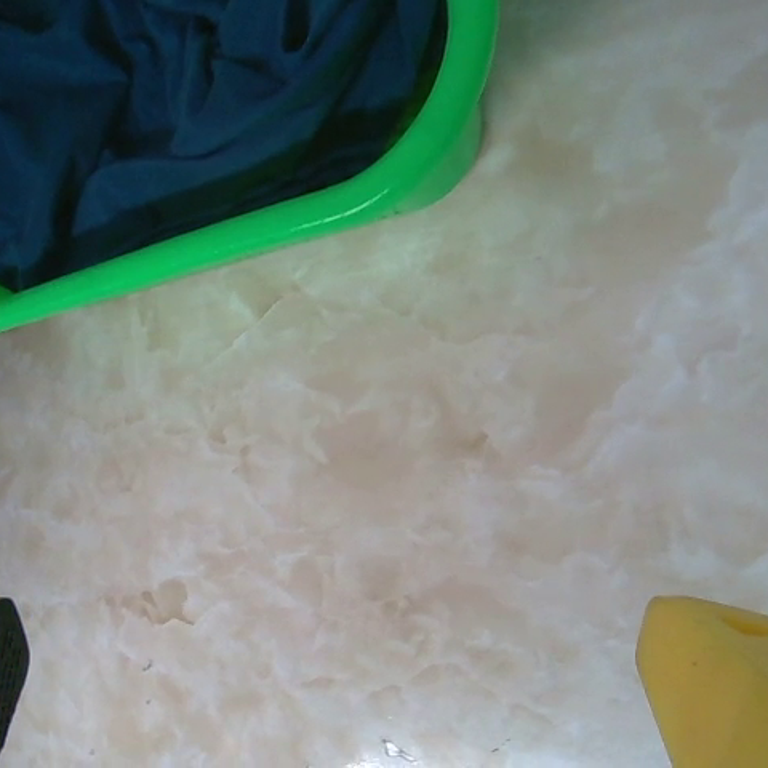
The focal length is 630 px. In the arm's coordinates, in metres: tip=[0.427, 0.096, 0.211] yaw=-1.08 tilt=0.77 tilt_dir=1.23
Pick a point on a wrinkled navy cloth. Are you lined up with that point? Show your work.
Wrinkled navy cloth: at (48, 136)
Where the gripper would land if lowered vertically: (592, 514)
Gap right in the image ≈ -0.287 m
Gap up in the image ≈ 0.217 m
Image right, in the arm's axes = (cos(yaw), sin(yaw)) = (cos(-1.08), sin(-1.08)) = (0.471, -0.882)
Image up, in the arm's axes = (-sin(yaw), cos(yaw)) = (0.882, 0.471)
Move = gap right × image right + gap up × image up = -0.287 × (0.471, -0.882) + 0.217 × (0.882, 0.471) = (0.056, 0.355) m
Goal = tip + move = (0.427, 0.096) + (0.056, 0.355) = (0.483, 0.451) m
Length of the move = √(0.056² + 0.355²) = 0.359 m
Lined up (within 0.02 m)? 0.359 ≥ 0.02, so no
